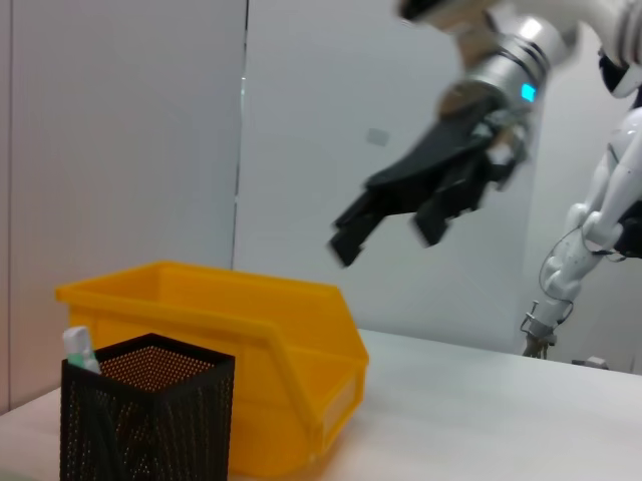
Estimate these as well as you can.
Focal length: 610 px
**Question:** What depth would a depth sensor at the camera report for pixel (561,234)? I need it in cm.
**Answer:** I'd say 241.0 cm.

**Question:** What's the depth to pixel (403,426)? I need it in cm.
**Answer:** Looks like 54.2 cm.

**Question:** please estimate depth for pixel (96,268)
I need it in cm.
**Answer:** Estimated at 61.3 cm.

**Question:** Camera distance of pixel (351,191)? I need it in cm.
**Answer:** It's about 83.2 cm away.

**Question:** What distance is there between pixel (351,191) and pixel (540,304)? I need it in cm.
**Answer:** Close to 129.6 cm.

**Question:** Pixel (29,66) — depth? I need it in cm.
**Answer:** Close to 51.2 cm.

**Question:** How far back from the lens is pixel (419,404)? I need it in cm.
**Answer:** Close to 59.2 cm.

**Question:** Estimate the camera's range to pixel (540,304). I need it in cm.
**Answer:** It's roughly 192.0 cm from the lens.

